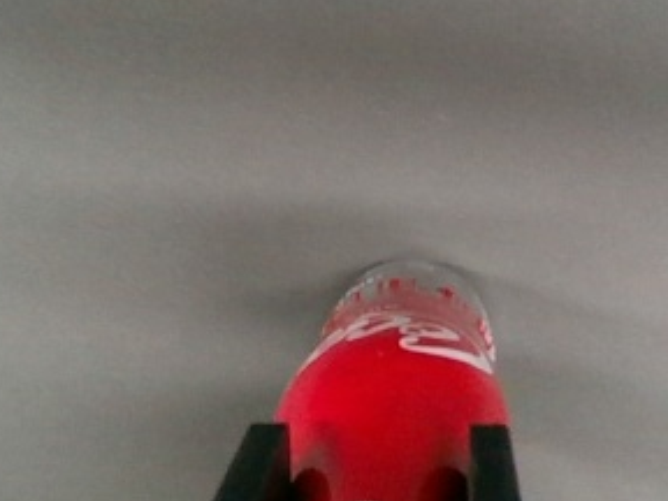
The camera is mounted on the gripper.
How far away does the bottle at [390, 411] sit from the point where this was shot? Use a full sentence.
In this image, the depth of the bottle at [390, 411] is roughly 16.3 cm.

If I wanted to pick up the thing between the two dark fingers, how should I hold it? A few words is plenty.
Gently, around its sides

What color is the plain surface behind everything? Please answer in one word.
Grey

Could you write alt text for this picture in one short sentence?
A red Coca-Cola container sits between two dark gripper fingers against a plain grey surface.

